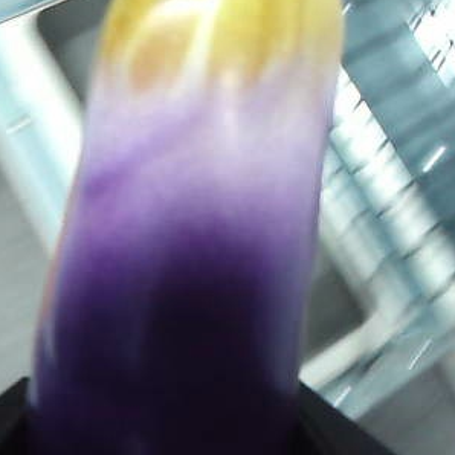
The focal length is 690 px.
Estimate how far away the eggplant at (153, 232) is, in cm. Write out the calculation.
True span ≈ 3.5 cm
Edges: (64, 224), (315, 247)
Span in the image = √((315 - 64)² + (247 - 224)²) = 252 px
Distance = focal length × true span / span in the image = 690 × 3.5 / 252 = 9.6 cm
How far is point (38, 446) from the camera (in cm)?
9.6
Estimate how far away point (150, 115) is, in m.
0.089
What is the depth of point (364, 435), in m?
0.096
